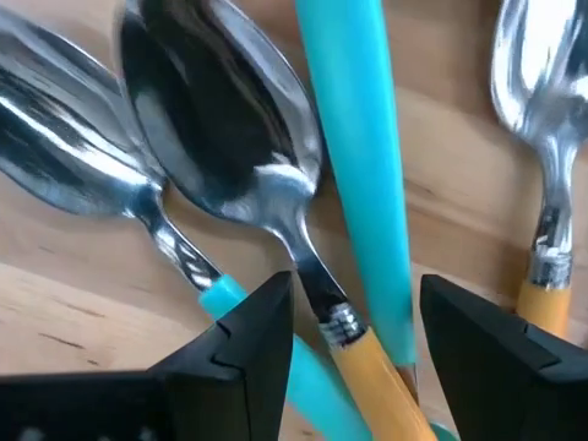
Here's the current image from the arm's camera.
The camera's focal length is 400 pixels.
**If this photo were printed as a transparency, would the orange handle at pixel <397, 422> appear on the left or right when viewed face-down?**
left

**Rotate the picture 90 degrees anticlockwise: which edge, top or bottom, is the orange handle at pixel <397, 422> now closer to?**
top

